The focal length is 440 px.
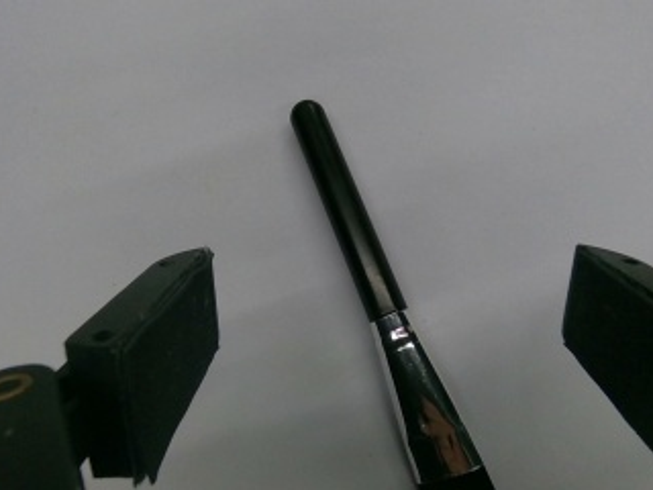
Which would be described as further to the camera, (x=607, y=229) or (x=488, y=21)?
(x=488, y=21)

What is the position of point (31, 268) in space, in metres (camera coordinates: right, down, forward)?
(-0.094, 0.007, 0.144)

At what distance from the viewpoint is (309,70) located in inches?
6.11

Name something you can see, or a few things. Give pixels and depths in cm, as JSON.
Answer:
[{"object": "black brush", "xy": [372, 297], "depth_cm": 12.8}]

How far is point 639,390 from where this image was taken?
0.247 ft

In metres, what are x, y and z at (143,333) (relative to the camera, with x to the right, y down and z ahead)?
(-0.028, 0.014, 0.069)

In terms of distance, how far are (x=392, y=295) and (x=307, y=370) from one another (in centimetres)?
3.4

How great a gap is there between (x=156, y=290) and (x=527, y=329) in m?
0.104

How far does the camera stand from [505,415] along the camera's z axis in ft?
0.407

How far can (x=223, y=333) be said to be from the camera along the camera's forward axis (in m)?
0.135

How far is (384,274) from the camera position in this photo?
0.129 m

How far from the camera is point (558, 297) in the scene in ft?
0.429

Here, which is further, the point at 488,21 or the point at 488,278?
the point at 488,21

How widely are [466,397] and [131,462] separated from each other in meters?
0.091

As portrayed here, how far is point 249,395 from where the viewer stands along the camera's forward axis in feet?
0.427

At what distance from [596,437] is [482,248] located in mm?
62

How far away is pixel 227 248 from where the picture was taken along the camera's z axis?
0.464 feet
